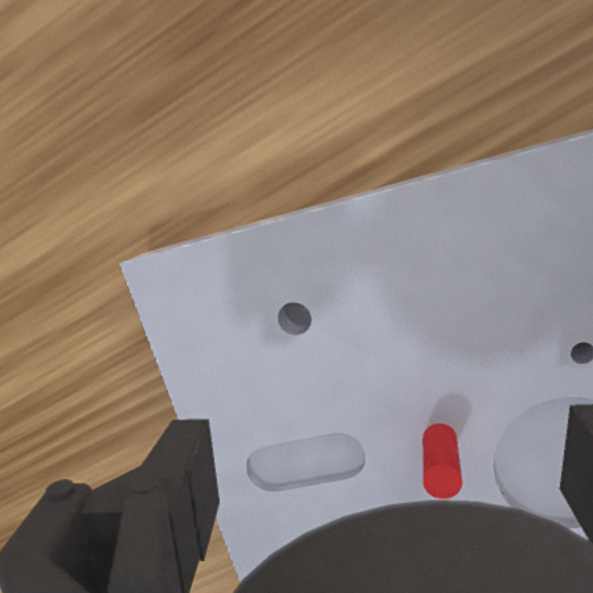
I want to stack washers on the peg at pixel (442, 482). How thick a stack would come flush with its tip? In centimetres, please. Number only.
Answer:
2.5
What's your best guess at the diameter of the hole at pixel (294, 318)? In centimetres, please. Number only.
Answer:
1.1
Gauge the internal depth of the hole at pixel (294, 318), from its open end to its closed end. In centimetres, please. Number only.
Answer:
1.0
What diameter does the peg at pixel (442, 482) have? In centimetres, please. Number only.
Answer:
1.1
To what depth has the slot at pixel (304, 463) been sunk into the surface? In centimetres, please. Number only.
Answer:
0.3
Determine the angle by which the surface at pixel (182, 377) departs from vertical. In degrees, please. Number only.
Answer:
90
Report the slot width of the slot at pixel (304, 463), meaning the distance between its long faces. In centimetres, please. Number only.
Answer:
1.7
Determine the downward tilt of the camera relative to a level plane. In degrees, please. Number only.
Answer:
71
